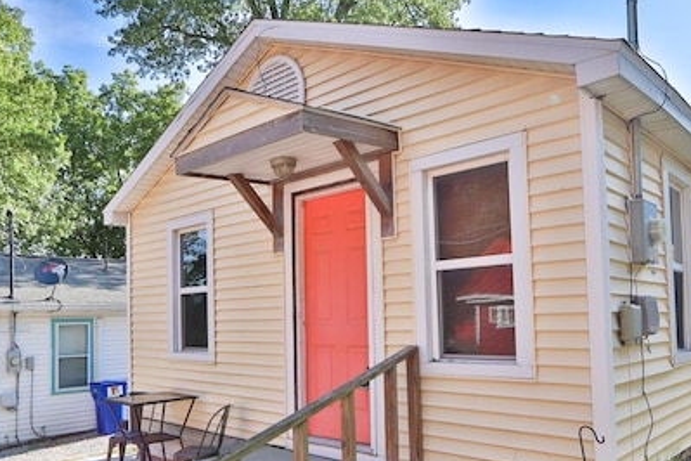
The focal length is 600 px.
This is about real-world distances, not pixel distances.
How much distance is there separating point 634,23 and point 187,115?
176 inches

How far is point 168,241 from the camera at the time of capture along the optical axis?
6934 millimetres

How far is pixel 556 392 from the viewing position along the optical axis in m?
3.58

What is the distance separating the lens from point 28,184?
67.7 feet

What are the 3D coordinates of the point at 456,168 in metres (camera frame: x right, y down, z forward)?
(0.80, -0.43, 4.32)

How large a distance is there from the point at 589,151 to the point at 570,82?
1.54ft

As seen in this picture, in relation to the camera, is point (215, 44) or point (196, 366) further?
point (215, 44)

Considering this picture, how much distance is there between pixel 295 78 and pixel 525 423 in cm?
367

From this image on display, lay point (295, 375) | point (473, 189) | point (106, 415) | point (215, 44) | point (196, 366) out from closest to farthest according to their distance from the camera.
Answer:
point (473, 189), point (295, 375), point (196, 366), point (106, 415), point (215, 44)

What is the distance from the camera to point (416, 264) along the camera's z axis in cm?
437

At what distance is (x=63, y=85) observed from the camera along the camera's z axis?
23.5 metres

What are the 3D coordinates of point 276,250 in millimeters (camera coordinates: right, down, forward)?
(-635, 193, 5545)

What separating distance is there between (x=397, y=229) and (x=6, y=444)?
30.3 ft

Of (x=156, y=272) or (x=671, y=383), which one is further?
(x=156, y=272)

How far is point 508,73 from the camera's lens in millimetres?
4059

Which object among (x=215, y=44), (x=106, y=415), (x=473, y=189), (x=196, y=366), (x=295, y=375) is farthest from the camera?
(x=215, y=44)

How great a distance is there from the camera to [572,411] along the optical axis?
138 inches

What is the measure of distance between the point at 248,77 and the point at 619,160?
3.82 m

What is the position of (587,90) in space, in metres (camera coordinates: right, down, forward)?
(1.45, -0.83, 3.64)

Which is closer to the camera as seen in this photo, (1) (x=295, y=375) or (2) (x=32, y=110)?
(1) (x=295, y=375)

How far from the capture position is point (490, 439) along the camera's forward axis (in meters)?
3.85

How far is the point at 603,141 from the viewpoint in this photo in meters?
3.71

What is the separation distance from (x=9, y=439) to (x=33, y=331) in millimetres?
1882
